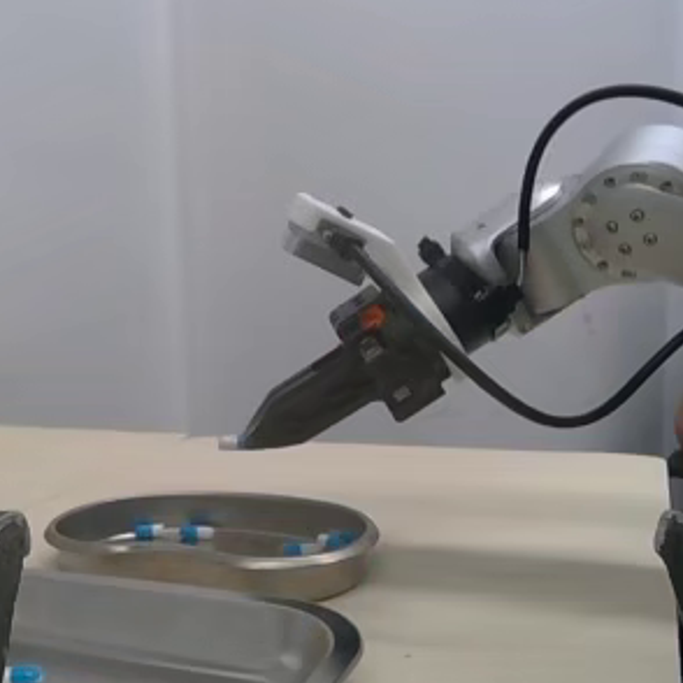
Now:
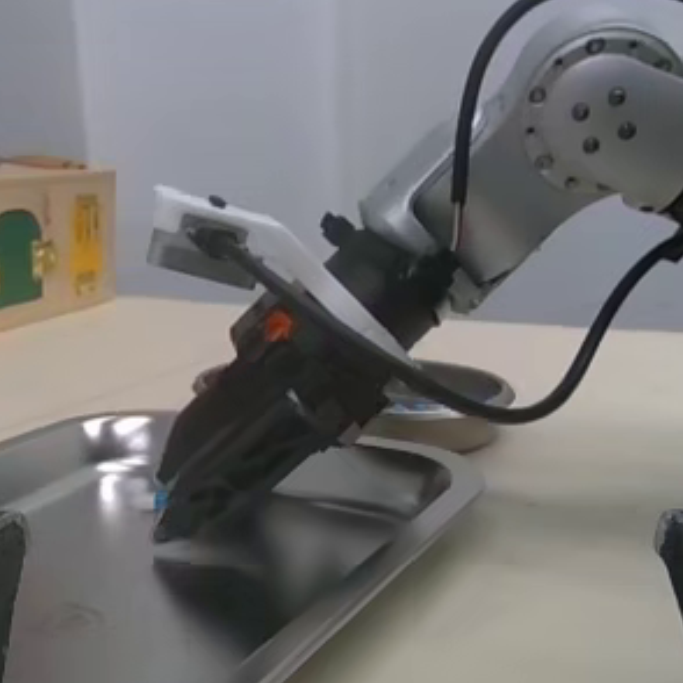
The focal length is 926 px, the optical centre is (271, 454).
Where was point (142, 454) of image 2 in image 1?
hidden
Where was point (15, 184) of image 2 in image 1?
out of view
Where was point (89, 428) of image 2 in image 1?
out of view
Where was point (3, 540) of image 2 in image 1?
on the gripper
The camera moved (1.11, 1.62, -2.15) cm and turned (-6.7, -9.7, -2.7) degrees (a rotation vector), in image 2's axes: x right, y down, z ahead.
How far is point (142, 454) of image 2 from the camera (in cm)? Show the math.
Same point in image 1: hidden, so can't triangulate
Depth by eye ~ 42.9 cm
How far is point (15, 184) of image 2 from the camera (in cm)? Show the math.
Same point in image 1: out of view, so can't triangulate
Depth by eye ~ 76.5 cm
